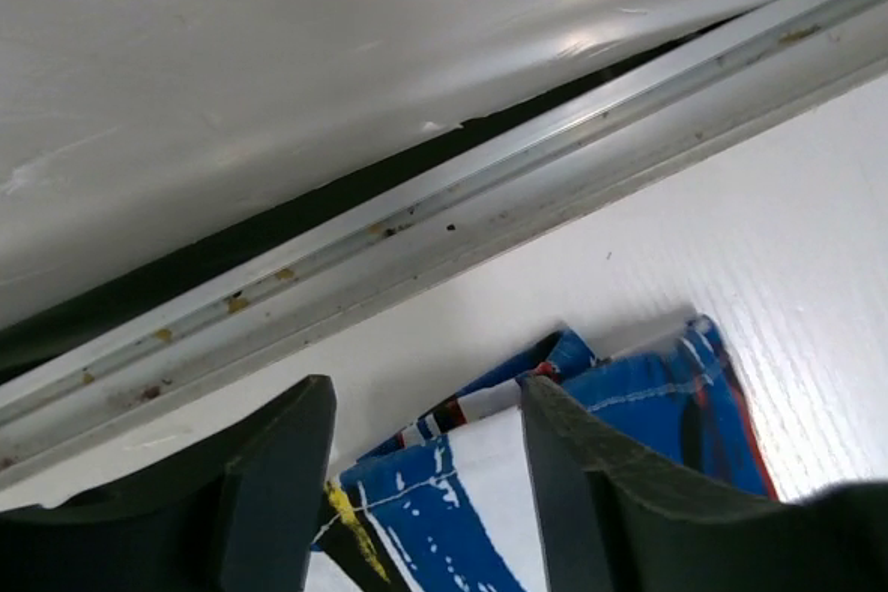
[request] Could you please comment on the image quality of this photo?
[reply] Slightly soft, with some glare
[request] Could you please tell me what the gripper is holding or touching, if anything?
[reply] The gripper's dark fingers appear to be at a piece of patterned cloth, though it's hard to tell whether they are gripping it.
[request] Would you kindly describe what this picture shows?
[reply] A close-up view shows two dark gripper fingers over a folded blue, white, black, red and yellow cloth on a pale surface, beside a stained metallic track and a shiny grey panel.
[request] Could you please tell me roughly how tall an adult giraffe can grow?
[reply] About 5 to 6 metres
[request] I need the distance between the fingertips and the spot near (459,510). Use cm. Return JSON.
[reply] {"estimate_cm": 8.6}
